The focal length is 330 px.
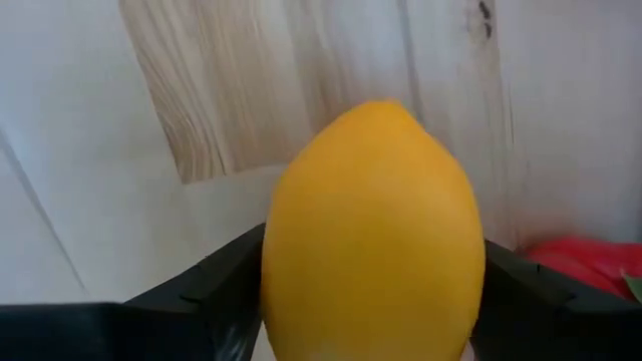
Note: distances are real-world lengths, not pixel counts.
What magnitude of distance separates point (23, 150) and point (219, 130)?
0.056m

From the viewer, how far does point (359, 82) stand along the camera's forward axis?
0.096 meters

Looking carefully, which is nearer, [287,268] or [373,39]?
[287,268]

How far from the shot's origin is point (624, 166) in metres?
0.110

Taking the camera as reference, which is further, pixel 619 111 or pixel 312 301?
pixel 619 111

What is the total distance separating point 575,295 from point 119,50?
122 millimetres

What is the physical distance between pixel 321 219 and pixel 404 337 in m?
0.031

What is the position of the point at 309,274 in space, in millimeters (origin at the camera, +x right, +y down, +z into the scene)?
(-3, 20, 70)

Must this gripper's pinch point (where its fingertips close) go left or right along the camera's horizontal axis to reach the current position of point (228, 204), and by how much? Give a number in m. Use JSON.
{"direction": "left", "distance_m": 0.041}

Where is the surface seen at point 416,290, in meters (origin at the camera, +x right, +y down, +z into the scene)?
(0.019, 0.022, 0.067)

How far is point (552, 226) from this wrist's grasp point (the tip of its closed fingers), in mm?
69

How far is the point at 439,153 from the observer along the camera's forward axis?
0.247ft

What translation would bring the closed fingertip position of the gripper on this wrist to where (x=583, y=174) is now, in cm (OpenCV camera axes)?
(7.7, -2.1, 0.1)

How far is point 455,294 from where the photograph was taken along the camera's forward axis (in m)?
0.068

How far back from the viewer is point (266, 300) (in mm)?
77

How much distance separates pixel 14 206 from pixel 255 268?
0.255 feet

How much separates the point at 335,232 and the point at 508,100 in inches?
2.88

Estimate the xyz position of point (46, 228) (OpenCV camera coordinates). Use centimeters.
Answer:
(-8.6, 1.4, 9.9)

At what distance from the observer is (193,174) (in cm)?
9.9

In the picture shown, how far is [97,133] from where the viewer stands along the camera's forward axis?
9.4 cm

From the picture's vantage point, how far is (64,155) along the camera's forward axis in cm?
9.4

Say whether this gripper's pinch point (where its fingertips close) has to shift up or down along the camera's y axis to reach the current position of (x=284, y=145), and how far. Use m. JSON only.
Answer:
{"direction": "up", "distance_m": 0.029}

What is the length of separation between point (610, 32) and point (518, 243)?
71 millimetres

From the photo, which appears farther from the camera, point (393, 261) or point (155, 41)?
point (155, 41)

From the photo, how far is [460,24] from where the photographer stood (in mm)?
94
